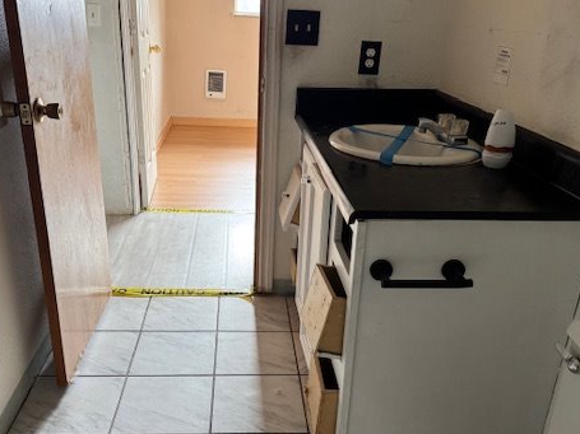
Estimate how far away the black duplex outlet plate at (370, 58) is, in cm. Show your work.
Edges: (372, 40), (367, 75)
True span ≈ 12.8 cm
Span in pixels = √((372 − 367)² + (75 − 40)²) = 35 px
Focal length ≈ 590 px
Distance = focal length × true span ÷ span in pixels = 590 × 12.8 ÷ 35 = 215.8 cm
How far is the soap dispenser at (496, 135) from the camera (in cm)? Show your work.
Edges: (506, 110), (493, 168)
True span ≈ 15.1 cm
Span in pixels = √((506 − 493)² + (168 − 110)²) = 59 px
Distance = focal length × true span ÷ span in pixels = 590 × 15.1 ÷ 59 = 151.0 cm
